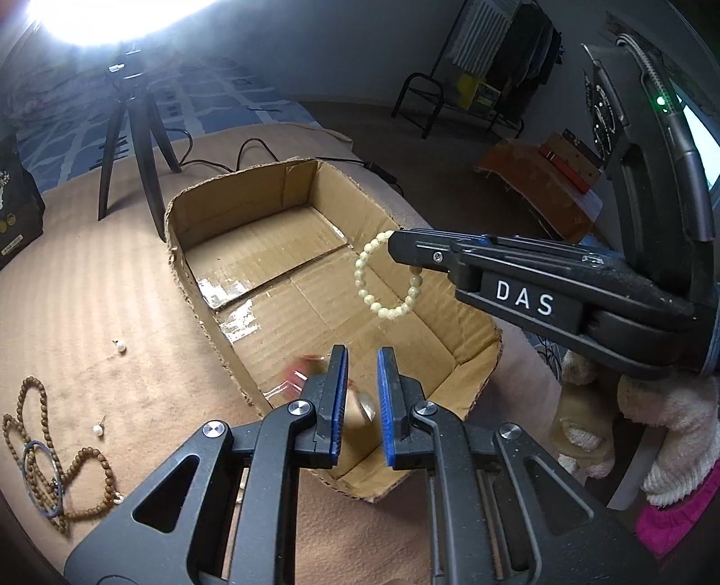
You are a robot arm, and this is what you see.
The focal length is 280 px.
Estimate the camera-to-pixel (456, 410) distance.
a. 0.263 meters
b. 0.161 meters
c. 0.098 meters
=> b
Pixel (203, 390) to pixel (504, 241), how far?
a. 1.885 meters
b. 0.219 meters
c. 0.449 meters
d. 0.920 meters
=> b
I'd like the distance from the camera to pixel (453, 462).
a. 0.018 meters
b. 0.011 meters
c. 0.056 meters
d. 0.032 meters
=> c
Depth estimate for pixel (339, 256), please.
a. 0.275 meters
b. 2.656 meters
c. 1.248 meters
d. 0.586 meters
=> a
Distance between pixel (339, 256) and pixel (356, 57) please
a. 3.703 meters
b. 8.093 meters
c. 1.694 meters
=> c
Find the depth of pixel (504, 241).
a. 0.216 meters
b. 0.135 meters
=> b
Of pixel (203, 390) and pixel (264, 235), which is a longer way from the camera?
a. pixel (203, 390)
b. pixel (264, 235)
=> b
